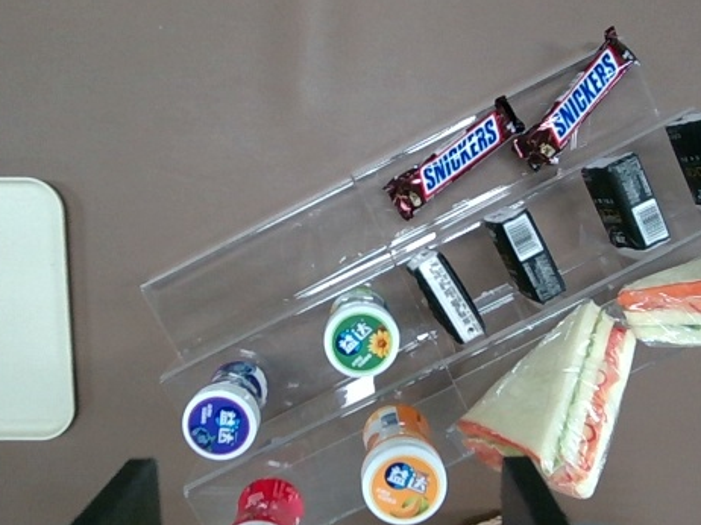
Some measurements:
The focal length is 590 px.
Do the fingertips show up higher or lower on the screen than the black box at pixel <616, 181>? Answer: Lower.
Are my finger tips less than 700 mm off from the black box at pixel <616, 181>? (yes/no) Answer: Yes.
